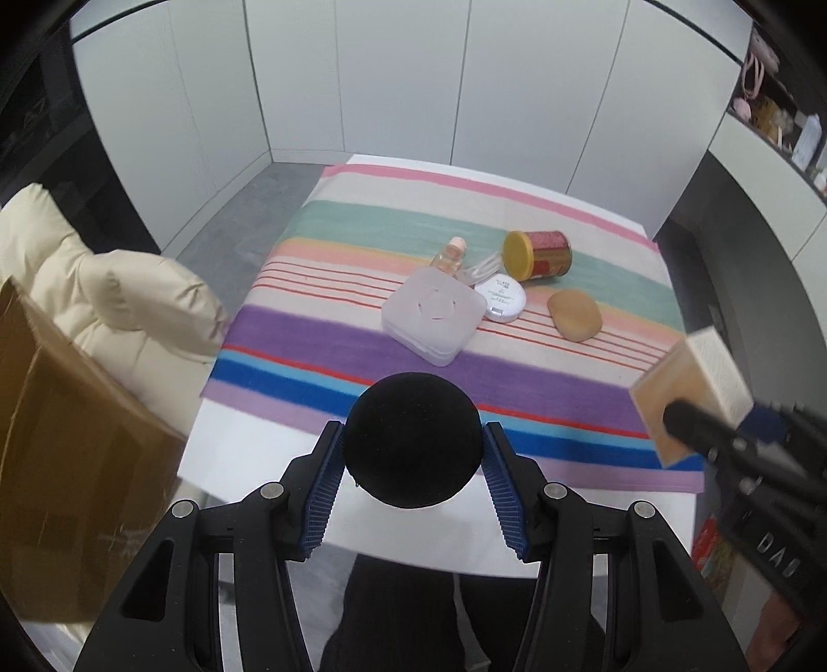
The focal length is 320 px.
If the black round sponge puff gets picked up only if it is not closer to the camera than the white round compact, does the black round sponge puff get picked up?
no

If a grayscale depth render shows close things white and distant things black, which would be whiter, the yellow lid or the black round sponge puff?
the black round sponge puff

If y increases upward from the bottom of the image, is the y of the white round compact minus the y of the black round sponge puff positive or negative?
positive

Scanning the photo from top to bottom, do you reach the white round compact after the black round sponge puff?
no

